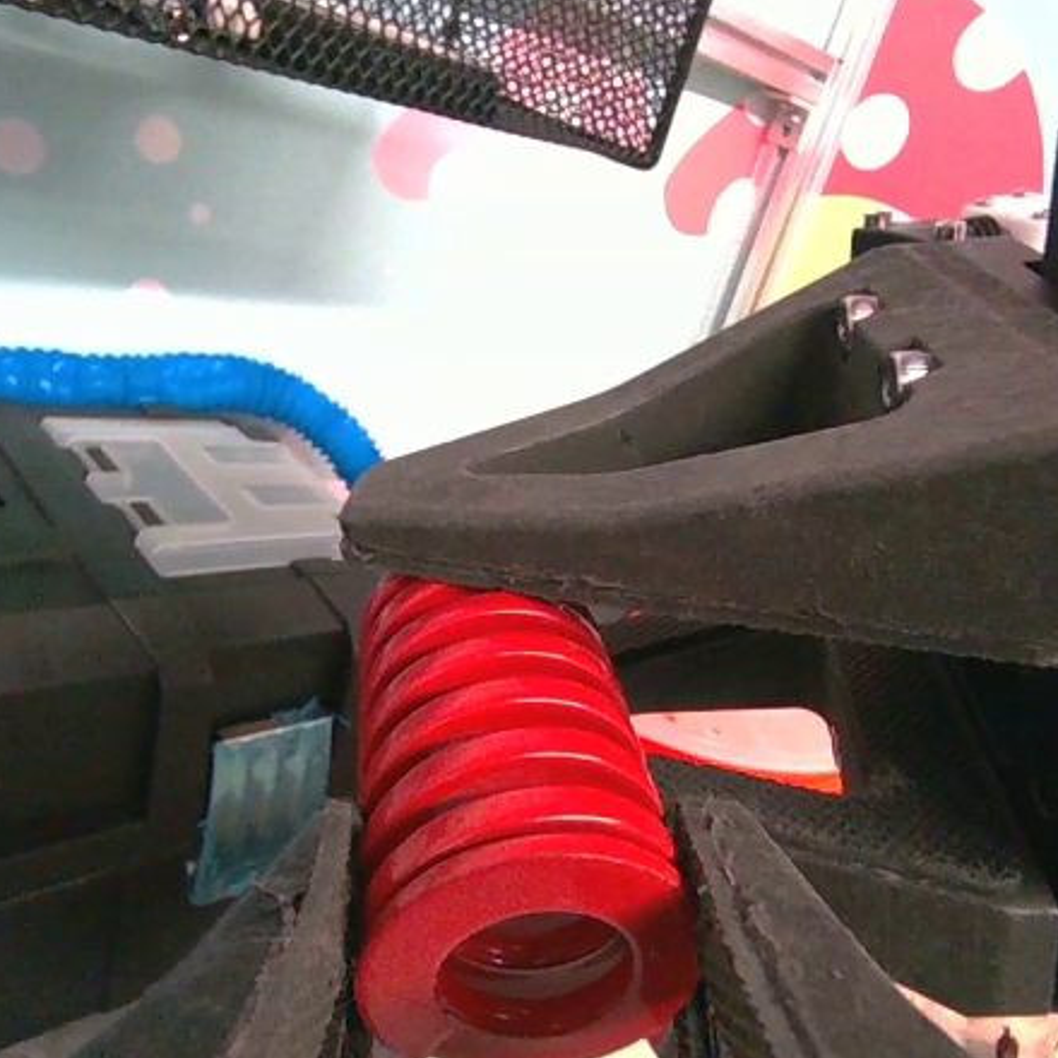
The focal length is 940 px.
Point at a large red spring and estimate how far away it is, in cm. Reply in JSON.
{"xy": [527, 907], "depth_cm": 7.7}
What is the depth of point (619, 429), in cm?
11.4
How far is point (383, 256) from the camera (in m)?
0.504
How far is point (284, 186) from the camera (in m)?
0.451
